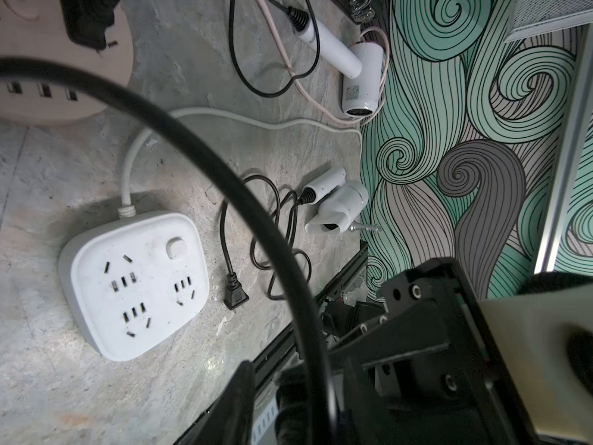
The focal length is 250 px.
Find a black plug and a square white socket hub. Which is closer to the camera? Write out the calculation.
Black plug: pixel (237, 296), depth ≈ 30.1 cm
Square white socket hub: pixel (132, 266), depth ≈ 19.0 cm
Compare the depths: 19.0 < 30.1
Answer: square white socket hub
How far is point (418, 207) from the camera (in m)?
0.68
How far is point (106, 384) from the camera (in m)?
0.21
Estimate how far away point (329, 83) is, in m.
0.48
